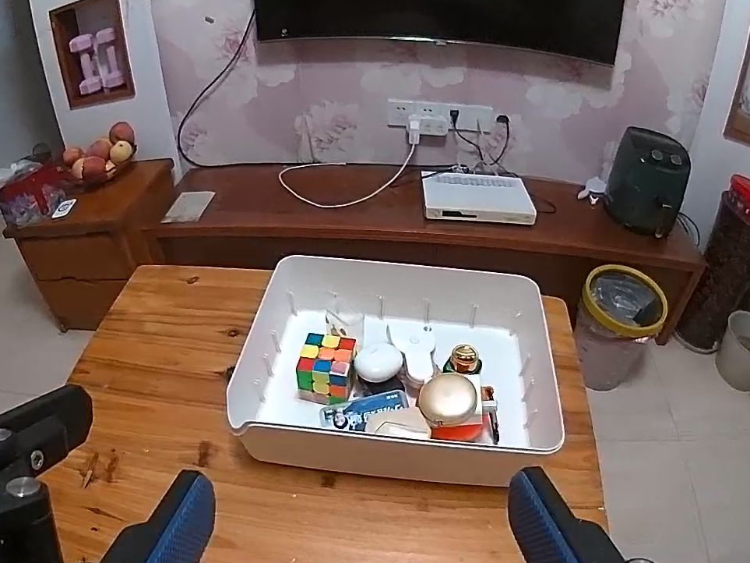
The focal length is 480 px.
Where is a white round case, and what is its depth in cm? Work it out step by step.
Pixel: (379, 362)
Endpoints: (356, 371), (402, 354)
Apparent span = sqrt((402 - 356)^2 + (371 - 354)^2) = 49 px
True span: about 5.3 cm
Distance = focal length * true span / apparent span = 480 * 5.3 / 49 = 51.9 cm
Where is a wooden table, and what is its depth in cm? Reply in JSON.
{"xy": [170, 345], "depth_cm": 58.9}
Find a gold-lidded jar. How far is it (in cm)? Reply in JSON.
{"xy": [447, 398], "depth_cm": 43.7}
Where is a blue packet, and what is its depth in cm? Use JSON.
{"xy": [375, 402], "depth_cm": 47.5}
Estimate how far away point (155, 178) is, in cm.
132.5
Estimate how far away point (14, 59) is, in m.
1.827
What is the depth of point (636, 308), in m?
1.211
